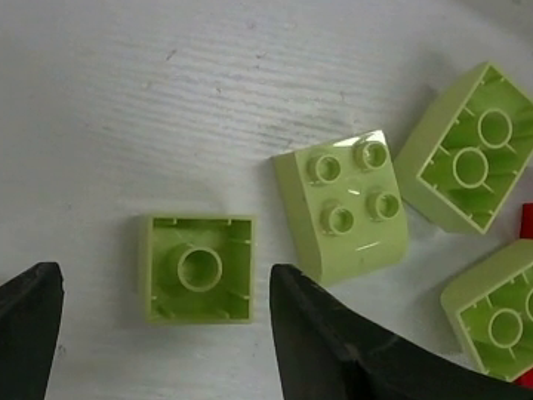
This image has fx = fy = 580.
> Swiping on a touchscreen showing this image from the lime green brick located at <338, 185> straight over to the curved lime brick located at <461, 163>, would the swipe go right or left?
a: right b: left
a
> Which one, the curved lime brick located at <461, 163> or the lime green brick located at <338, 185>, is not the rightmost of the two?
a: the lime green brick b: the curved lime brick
a
